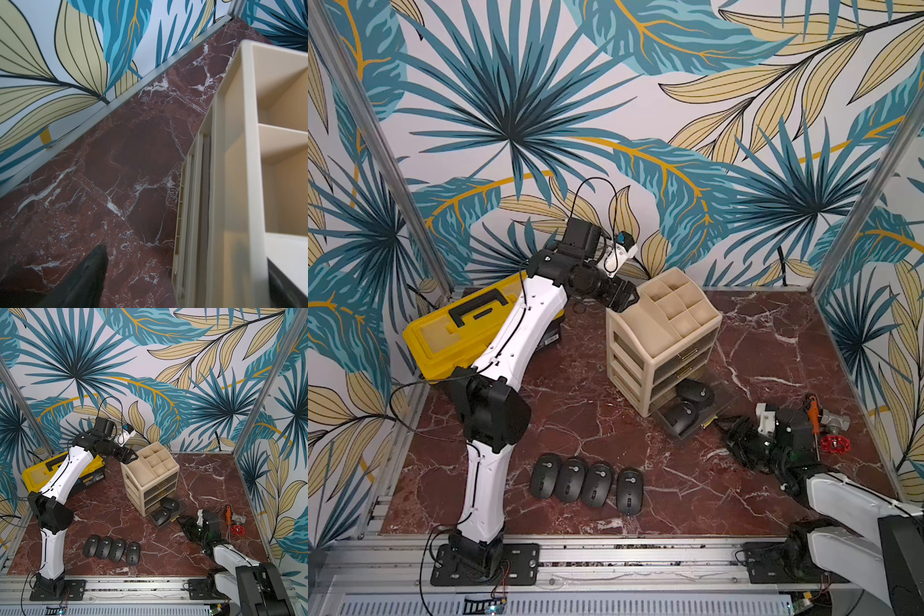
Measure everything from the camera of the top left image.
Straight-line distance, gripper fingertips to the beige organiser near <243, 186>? The separation between the fingertips and the beige organiser near <243, 186> measures 2.0 in.
